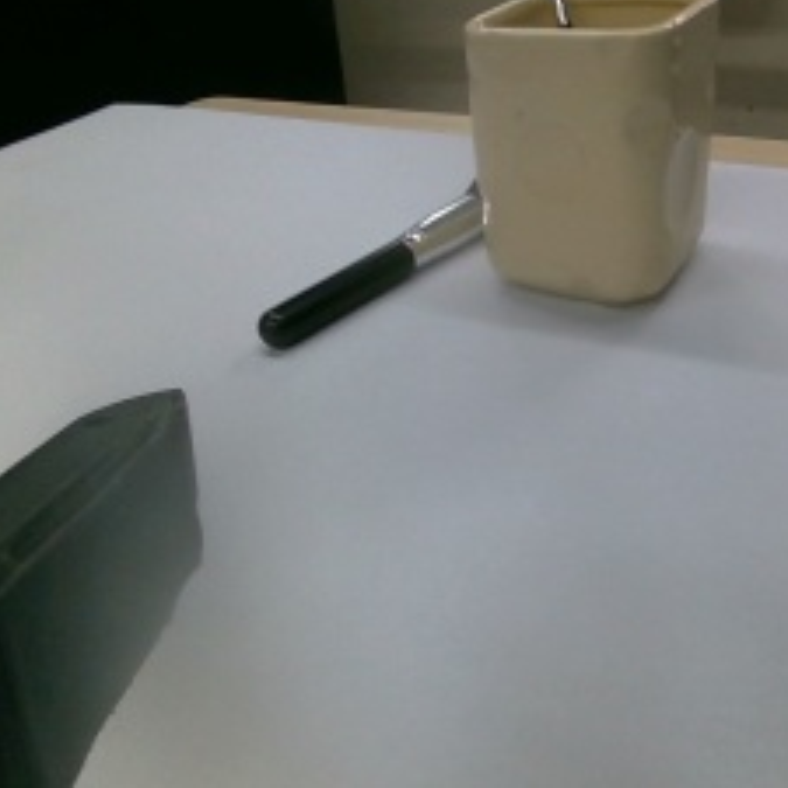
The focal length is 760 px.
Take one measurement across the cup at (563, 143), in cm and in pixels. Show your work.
True size ≈ 9.4 cm
Opposite edges: (474, 143), (709, 143)
Size in pixels = 709 − 474 = 235 px
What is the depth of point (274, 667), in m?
0.193
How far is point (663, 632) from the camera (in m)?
0.190
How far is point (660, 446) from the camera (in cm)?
24.6
